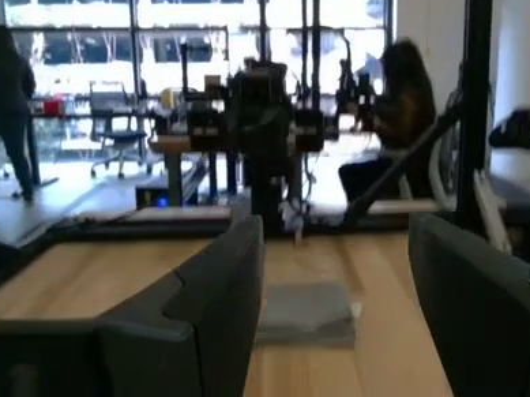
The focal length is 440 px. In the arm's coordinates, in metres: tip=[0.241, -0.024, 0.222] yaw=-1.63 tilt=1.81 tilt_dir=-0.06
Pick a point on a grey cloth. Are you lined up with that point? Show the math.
Grey cloth: pixel (305, 317)
Spot straight below the gripper: below the image
Offset right in the image ≈ 0.005 m
Offset up in the image ≈ 0.358 m
Image right, in the arm's axes = (cos(yaw), sin(yaw)) = (cos(-1.63), sin(-1.63)) = (-0.059, -0.998)
Image up, in the arm's axes = (-sin(yaw), cos(yaw)) = (0.998, -0.059)
Move = offset right × image right + offset up × image up = 0.005 × (-0.059, -0.998) + 0.358 × (0.998, -0.059) = (0.357, -0.026) m
Target = tip + move = (0.241, -0.024) + (0.357, -0.026) = (0.598, -0.050) m
Distance to move = √(0.357² + (-0.026)²) = 0.358 m
Lined up (within 0.02 m)? 0.358 ≥ 0.02, so no
